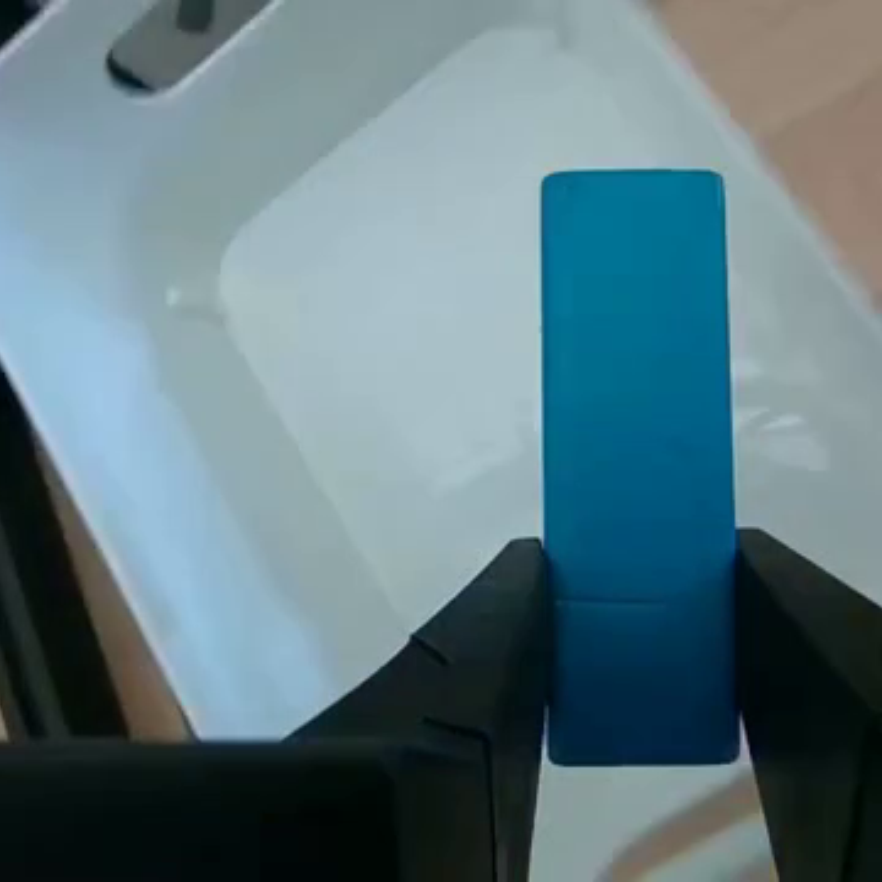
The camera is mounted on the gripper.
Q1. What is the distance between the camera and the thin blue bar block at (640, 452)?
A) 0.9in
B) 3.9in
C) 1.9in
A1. B)

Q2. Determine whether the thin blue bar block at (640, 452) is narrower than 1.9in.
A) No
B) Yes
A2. B)

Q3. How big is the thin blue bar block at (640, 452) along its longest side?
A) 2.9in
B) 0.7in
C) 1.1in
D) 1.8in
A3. A)

